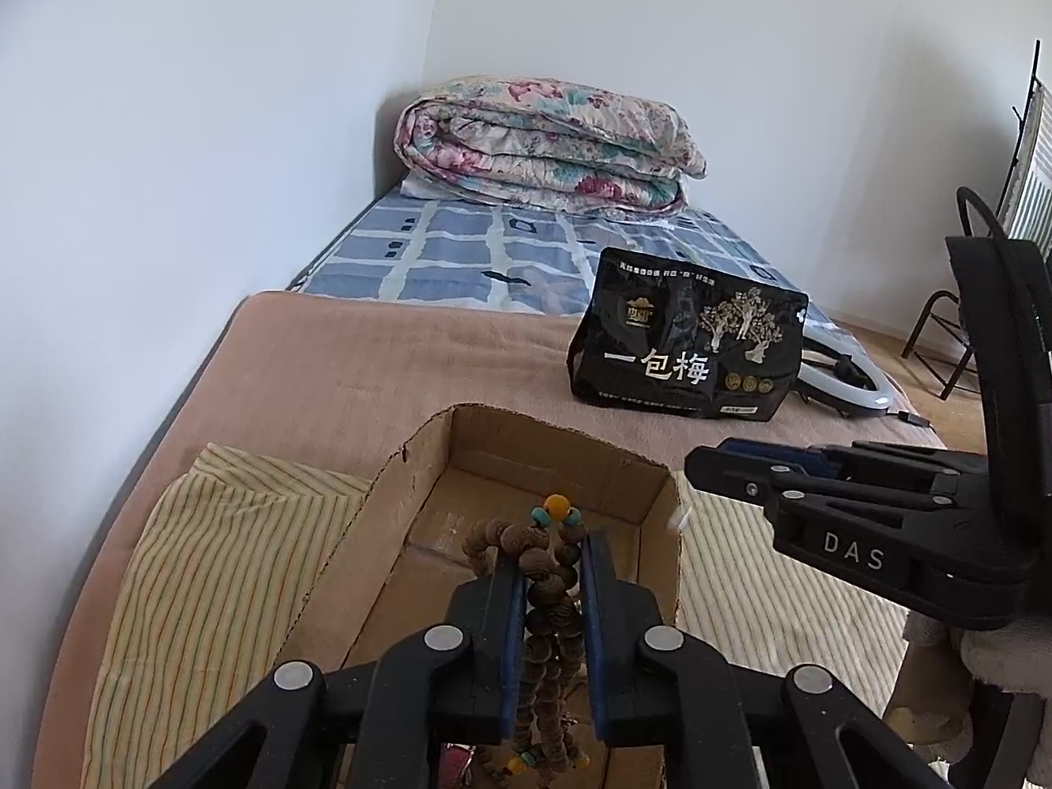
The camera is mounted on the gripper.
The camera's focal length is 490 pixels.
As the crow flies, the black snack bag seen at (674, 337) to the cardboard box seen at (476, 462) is twenty-three centimetres.
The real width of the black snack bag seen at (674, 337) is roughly fifteen centimetres.
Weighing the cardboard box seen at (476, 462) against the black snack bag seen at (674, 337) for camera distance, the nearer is the cardboard box.
